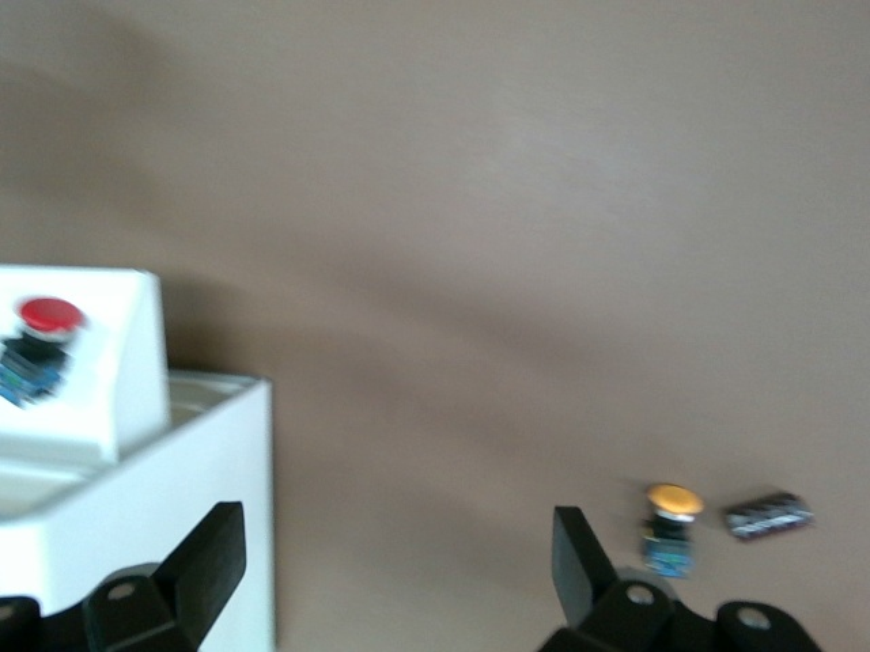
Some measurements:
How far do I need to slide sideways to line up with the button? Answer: Left 26.4 cm
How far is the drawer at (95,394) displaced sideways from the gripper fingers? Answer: Left 23.7 cm
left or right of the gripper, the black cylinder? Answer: Right
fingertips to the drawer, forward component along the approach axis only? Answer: 21.9 cm
